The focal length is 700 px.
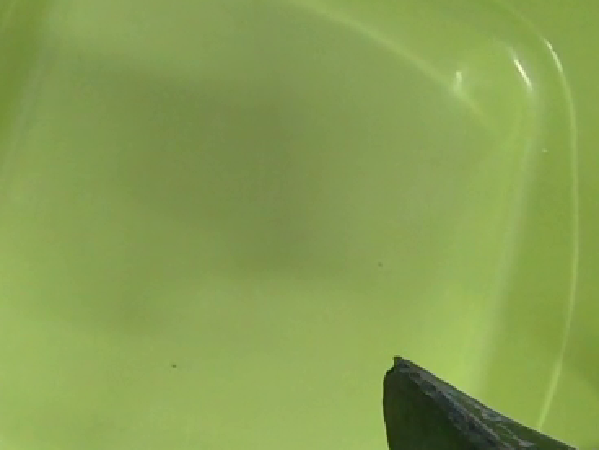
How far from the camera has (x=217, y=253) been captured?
0.986 ft

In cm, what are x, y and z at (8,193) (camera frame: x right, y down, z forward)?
(-11.5, -1.3, 26.8)

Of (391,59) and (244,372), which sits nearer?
(244,372)

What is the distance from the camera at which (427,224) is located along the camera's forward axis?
0.340 meters

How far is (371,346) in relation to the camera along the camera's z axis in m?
0.329

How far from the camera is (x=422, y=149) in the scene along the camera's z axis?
0.340 metres

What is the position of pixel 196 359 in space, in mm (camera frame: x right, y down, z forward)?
(-45, 58, 296)

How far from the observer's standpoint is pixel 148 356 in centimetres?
28.8

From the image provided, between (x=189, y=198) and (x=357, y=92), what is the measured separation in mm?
91

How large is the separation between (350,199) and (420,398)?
0.207m

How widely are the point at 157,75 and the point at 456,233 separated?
158 millimetres

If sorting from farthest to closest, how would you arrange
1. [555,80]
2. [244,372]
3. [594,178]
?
1. [555,80]
2. [594,178]
3. [244,372]

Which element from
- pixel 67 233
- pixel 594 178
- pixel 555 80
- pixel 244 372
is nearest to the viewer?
pixel 67 233

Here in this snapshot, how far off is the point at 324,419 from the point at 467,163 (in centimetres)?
13.9

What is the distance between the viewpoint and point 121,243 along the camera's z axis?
0.934 ft

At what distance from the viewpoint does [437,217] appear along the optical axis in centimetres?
34.2

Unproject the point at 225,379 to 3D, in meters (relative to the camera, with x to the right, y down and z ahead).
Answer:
(-0.033, 0.067, 0.301)

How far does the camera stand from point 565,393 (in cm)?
31.7

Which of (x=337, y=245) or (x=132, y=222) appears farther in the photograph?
(x=337, y=245)

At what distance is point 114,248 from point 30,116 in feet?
0.203

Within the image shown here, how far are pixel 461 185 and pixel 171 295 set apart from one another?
0.149m

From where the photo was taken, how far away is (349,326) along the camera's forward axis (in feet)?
1.064
